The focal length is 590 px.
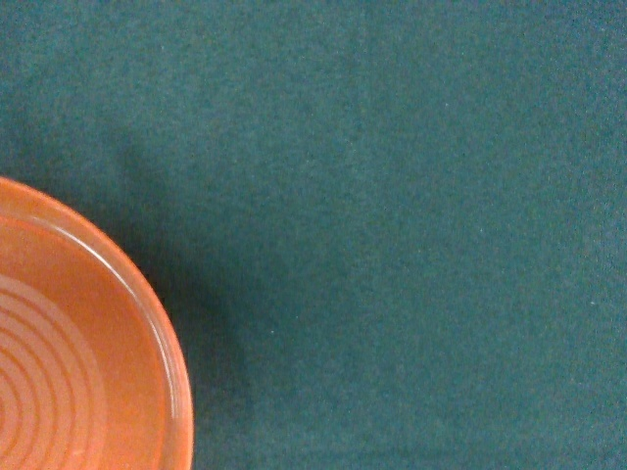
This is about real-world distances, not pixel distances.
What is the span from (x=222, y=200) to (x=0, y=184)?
7.7cm

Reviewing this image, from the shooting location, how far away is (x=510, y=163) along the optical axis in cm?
22.9

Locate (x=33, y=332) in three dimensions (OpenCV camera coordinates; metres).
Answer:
(-0.107, 0.037, 0.228)

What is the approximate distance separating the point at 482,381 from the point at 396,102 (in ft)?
0.368

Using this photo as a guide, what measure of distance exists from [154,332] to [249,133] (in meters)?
0.083

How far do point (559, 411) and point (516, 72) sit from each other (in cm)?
13.0

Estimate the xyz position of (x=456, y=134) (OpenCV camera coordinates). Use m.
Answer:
(0.054, -0.039, 0.230)

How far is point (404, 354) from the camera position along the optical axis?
23.0 centimetres

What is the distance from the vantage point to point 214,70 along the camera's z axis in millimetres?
231

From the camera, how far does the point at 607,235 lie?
9.00 inches

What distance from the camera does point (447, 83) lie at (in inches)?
9.05

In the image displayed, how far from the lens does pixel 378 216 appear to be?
0.230 m

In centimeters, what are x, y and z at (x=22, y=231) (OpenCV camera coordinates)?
(-11.1, -0.2, 22.9)

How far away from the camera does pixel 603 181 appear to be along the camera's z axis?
229mm

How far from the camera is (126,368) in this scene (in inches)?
8.95

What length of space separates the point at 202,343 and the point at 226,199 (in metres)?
0.057

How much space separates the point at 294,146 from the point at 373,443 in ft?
0.388

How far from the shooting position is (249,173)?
0.757 ft
